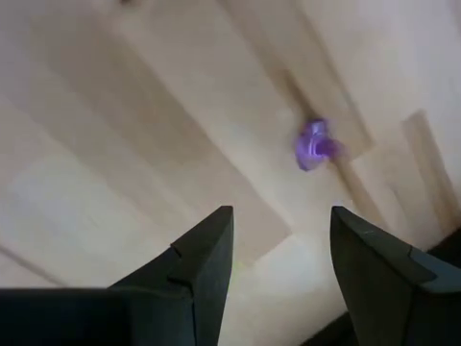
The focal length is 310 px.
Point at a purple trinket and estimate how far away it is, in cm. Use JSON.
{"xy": [313, 147], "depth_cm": 14.3}
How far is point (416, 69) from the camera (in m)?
0.140
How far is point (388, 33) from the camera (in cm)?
13.0
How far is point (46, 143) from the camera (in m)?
0.113
